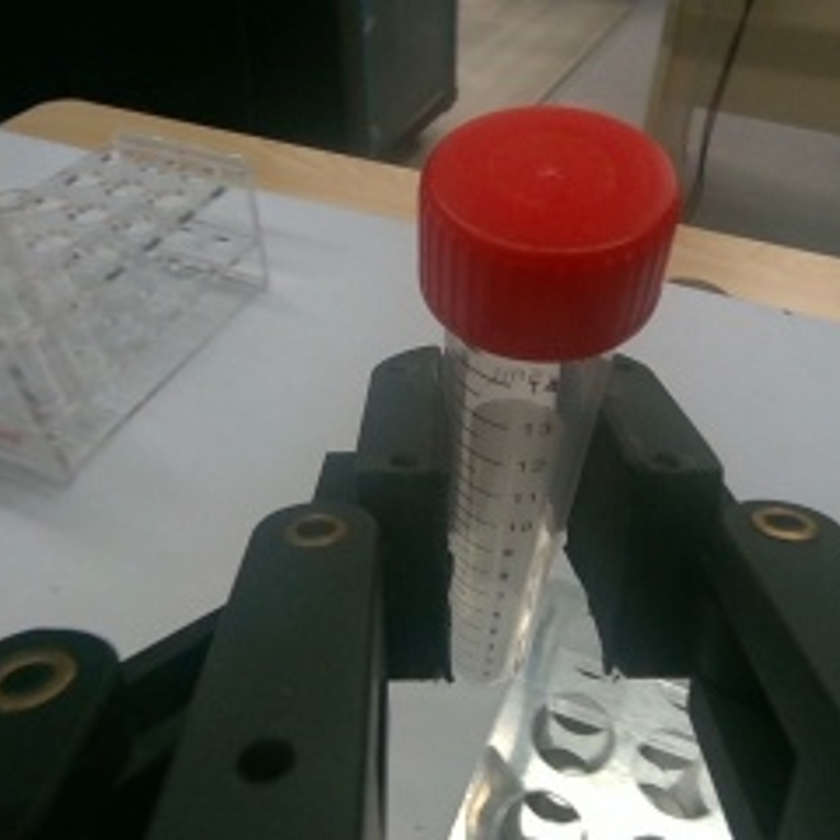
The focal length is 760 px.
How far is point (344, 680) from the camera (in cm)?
5.5
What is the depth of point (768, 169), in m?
2.00
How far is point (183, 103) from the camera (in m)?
1.39
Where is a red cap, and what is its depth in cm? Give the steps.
Location: (547, 180)
Opposite edges: (421, 232), (673, 232)
Span in the image = 673 − 421 = 252 px
Actual span ≈ 2.1 cm
Depth = focal length × actual span / span in the image = 760 × 2.1 / 252 = 6.3 cm
